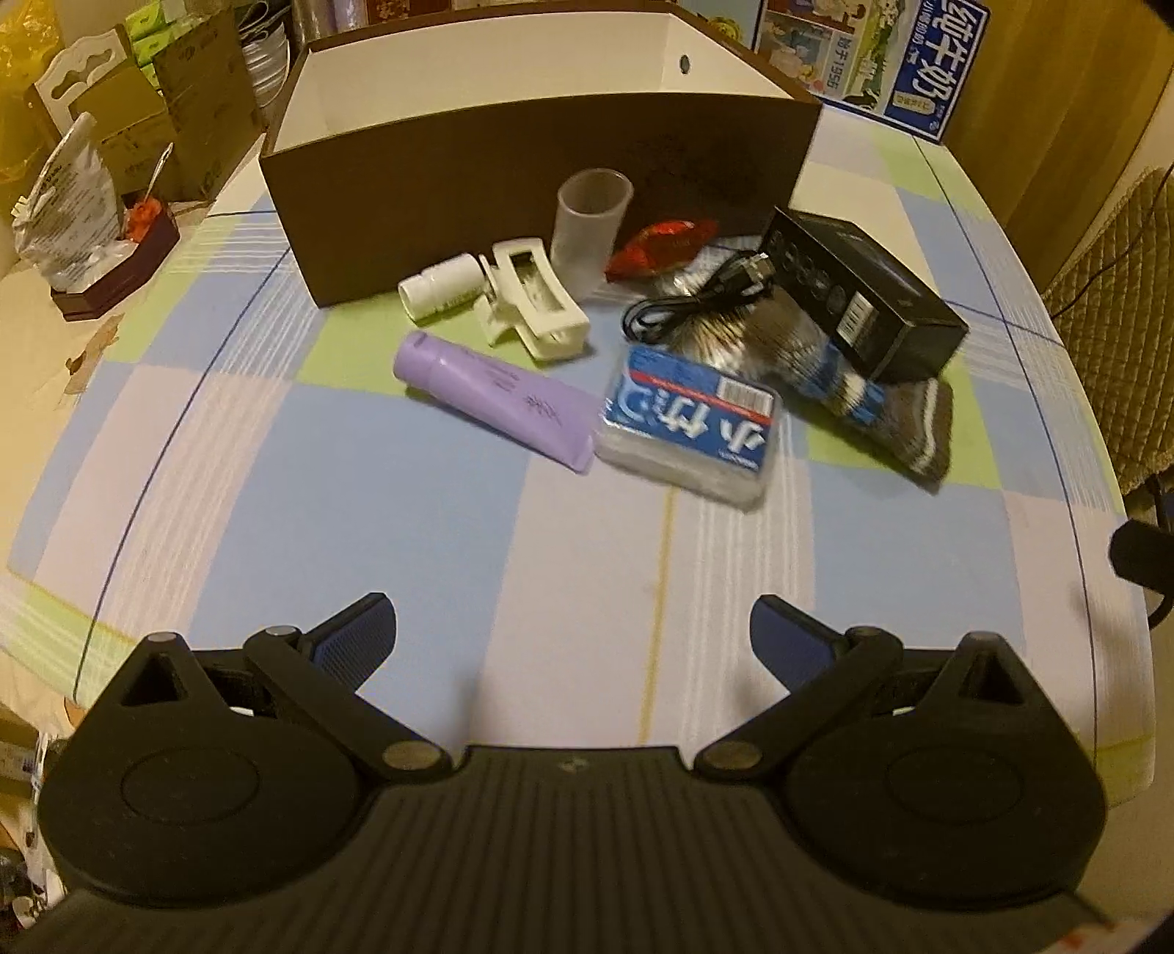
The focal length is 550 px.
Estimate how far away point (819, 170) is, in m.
0.433
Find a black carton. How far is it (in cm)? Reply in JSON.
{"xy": [866, 293], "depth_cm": 25.9}
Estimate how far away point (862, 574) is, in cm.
24.5
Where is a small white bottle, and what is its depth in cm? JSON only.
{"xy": [439, 288], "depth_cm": 30.4}
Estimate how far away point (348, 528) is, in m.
0.247
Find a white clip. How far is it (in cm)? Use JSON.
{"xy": [530, 300], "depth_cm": 29.3}
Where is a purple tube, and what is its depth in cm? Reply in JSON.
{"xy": [498, 396], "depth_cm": 26.7}
